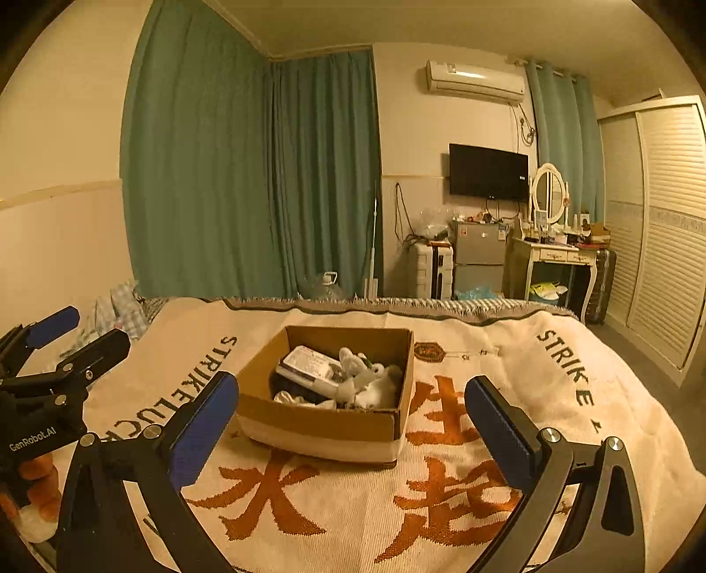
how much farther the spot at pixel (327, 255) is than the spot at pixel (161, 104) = 1557 millimeters
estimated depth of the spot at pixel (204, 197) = 1256 millimeters
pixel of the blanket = (573, 396)
